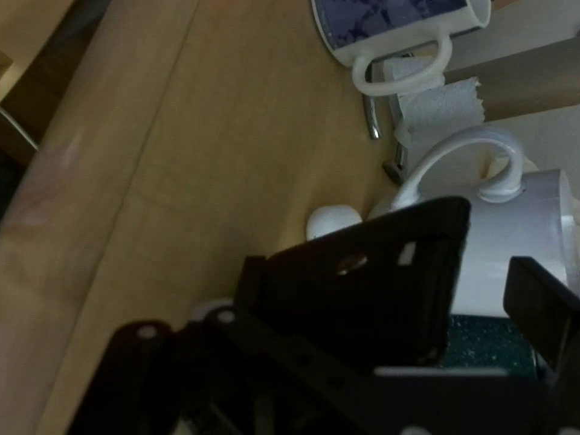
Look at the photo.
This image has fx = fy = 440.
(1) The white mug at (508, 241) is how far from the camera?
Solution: Around 254 mm.
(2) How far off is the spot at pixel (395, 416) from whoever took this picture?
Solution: Around 73 mm.
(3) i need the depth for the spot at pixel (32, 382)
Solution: Around 142 mm.
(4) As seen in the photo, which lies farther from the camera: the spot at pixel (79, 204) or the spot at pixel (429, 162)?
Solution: The spot at pixel (429, 162).
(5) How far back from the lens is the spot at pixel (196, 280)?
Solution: Around 199 mm.
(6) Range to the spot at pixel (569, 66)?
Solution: Around 317 mm.
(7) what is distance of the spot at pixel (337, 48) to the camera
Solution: Around 308 mm.
